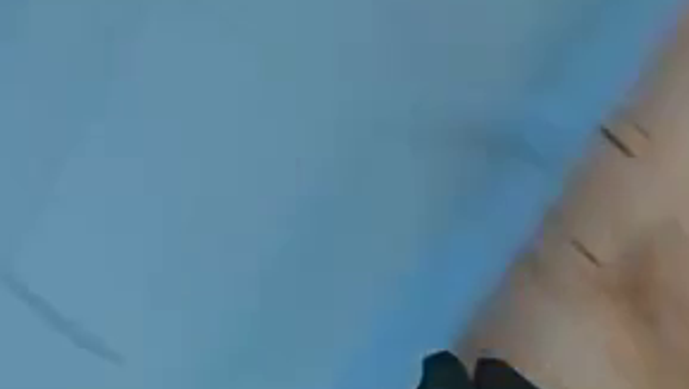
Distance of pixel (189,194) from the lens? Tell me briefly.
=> The estimated depth of pixel (189,194) from the camera is 0.208 meters.
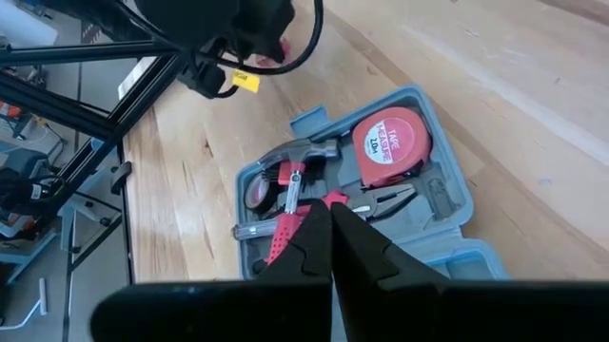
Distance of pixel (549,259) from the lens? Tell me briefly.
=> The estimated depth of pixel (549,259) from the camera is 0.185 meters.
